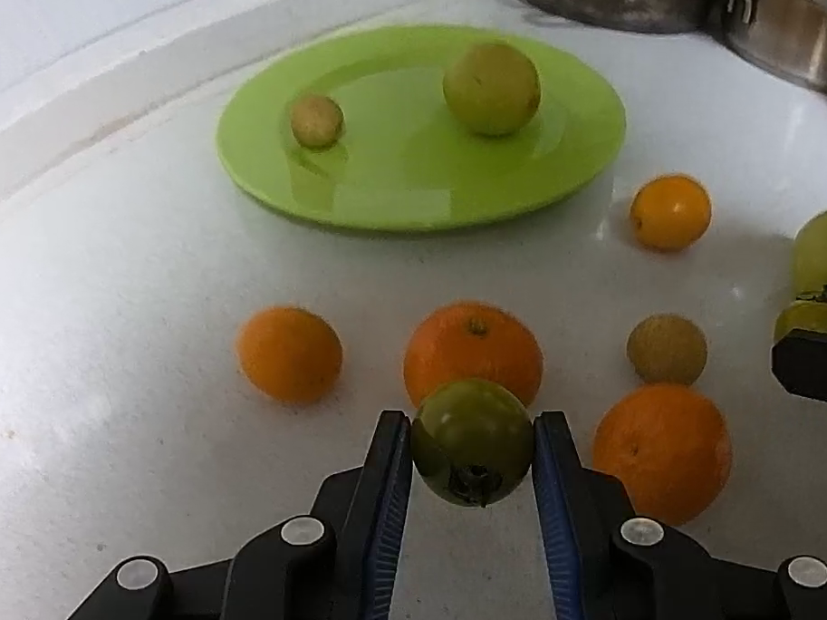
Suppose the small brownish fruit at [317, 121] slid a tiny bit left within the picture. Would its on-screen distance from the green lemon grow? yes
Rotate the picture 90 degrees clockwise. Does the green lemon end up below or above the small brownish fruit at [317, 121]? below
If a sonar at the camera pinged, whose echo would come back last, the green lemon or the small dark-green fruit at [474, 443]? the green lemon
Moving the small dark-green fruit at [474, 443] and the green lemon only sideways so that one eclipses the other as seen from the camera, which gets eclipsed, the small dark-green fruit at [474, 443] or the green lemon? the green lemon
